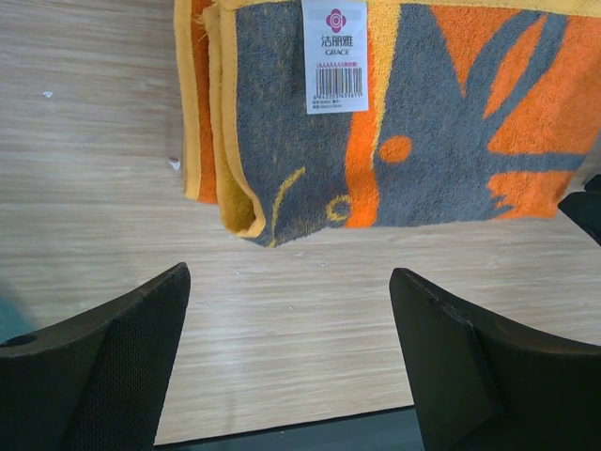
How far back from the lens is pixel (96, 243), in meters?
roughly 0.209 meters
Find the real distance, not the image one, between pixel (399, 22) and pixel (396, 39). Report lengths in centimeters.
roughly 0.8 centimeters
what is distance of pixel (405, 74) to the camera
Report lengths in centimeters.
roughly 18.6 centimeters
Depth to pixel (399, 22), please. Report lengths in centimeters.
roughly 17.2 centimeters
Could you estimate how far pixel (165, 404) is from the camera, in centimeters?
roughly 29.7 centimeters
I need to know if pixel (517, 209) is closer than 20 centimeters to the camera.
no
